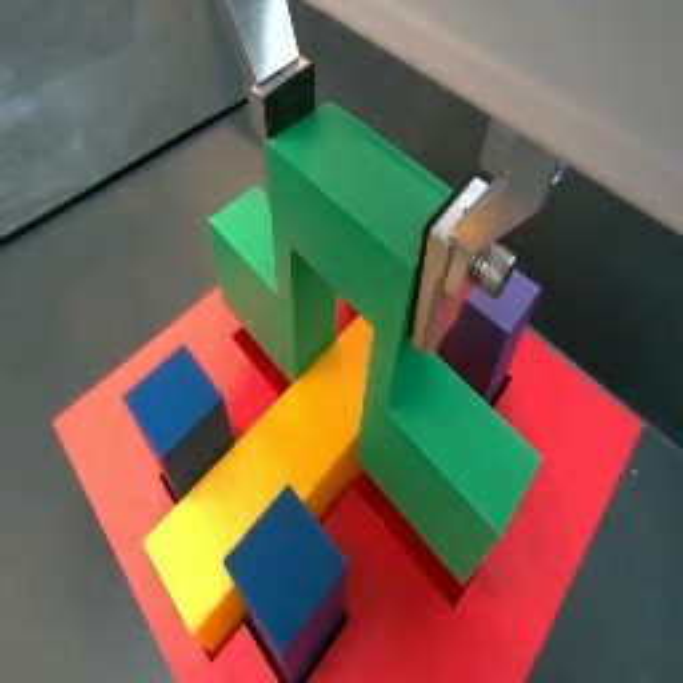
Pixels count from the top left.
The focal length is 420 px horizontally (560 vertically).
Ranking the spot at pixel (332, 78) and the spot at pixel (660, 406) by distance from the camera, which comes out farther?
spot at pixel (332, 78)
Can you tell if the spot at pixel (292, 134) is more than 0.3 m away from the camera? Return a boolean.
False
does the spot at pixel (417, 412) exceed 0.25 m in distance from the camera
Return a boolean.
False
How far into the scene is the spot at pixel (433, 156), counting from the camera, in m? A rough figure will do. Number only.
0.35
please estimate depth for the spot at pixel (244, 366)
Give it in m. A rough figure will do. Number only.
0.24
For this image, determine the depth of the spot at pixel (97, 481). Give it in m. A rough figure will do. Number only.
0.21
